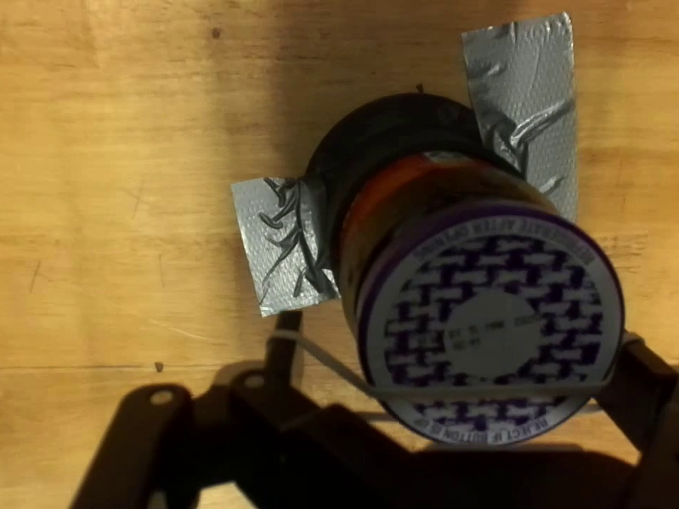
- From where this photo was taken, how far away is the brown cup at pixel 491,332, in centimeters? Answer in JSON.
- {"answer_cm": 12.6}
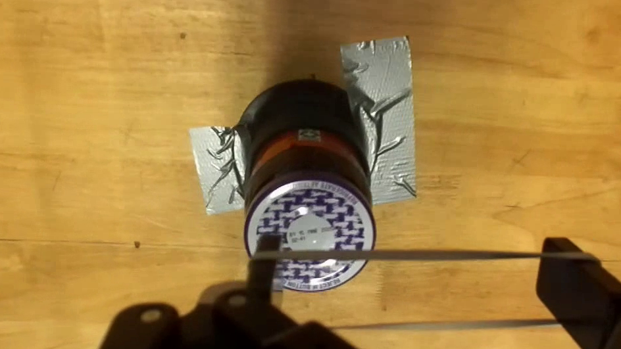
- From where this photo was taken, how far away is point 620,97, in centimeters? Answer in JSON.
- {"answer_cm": 35.7}
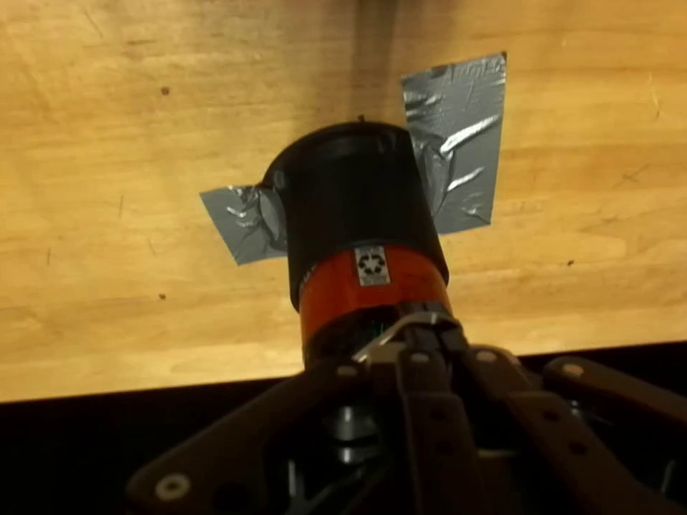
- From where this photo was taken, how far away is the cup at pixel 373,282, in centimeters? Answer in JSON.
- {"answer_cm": 22.5}
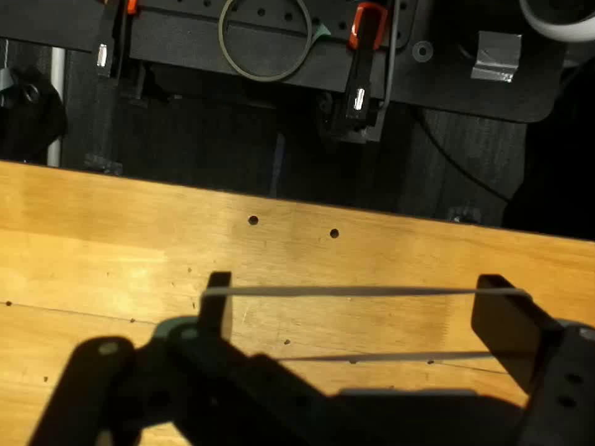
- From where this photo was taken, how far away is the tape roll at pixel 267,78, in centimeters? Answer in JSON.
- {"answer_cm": 41.0}
